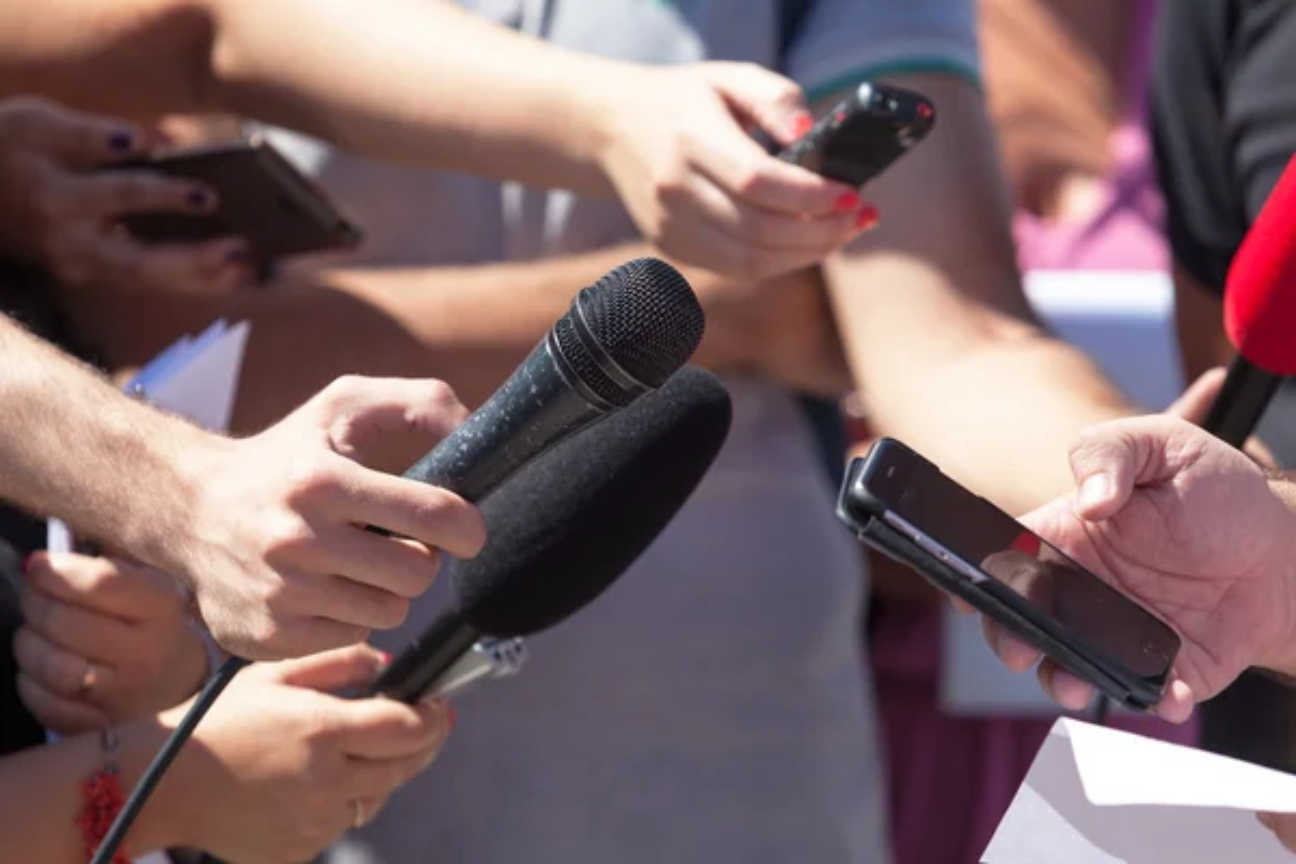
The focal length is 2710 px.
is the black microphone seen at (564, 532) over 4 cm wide yes
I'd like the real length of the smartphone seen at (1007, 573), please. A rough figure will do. 12 cm
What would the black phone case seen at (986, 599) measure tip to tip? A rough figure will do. 12 cm
